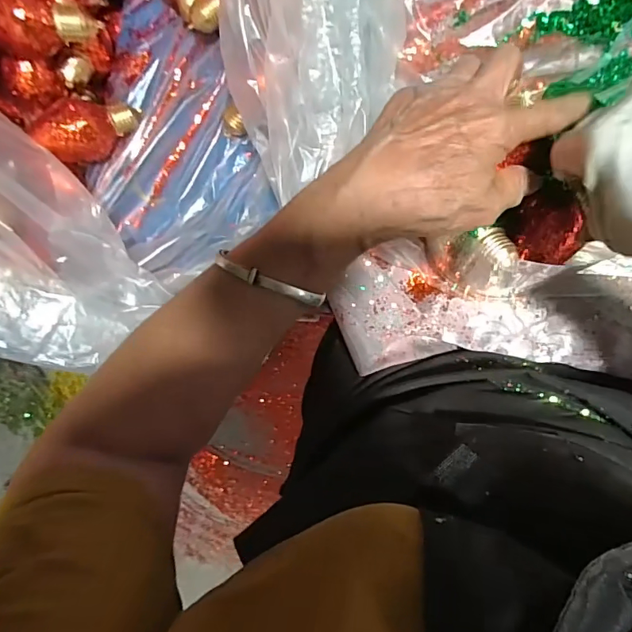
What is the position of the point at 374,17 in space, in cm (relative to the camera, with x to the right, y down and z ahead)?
(4.9, -23.9, 37.0)

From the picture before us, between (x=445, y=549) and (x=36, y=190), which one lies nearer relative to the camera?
(x=445, y=549)

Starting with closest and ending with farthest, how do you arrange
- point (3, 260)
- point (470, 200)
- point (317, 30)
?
point (470, 200), point (317, 30), point (3, 260)

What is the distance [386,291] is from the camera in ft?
1.280

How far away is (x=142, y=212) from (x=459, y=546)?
0.405 meters

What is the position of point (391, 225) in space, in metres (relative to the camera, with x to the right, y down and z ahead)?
(0.037, -0.043, 0.218)

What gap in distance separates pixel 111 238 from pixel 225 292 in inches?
8.69

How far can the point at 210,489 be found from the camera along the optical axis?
1.169 meters

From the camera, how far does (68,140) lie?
17.00 inches

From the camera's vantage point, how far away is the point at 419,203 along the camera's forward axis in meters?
0.214

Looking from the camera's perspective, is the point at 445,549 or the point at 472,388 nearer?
the point at 445,549

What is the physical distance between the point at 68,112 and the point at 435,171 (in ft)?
1.214

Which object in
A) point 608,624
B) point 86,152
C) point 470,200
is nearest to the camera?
point 608,624

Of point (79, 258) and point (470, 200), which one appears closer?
point (470, 200)

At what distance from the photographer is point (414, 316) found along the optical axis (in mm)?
390

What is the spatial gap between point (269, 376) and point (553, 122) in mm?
1014

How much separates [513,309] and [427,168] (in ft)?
0.708

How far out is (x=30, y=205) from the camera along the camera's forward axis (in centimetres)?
40.1

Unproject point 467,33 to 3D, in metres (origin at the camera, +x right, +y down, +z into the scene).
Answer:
(0.139, -0.256, 0.411)

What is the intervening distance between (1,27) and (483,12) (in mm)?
395

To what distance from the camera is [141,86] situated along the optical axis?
0.469 m

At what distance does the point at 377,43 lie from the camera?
374 mm

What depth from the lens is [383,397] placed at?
364mm
